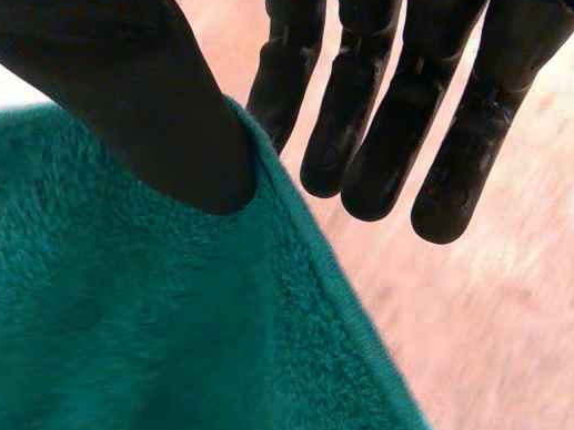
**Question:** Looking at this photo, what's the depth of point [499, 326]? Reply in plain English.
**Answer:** Roughly 58.1 cm.

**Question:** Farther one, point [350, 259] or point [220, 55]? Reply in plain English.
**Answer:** It would be point [220, 55].

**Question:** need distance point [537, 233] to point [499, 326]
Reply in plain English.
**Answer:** Looks like 14.9 cm.

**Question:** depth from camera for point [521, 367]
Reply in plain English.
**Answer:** The depth is 55.6 cm.

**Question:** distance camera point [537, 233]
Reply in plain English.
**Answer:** 61.4 cm.

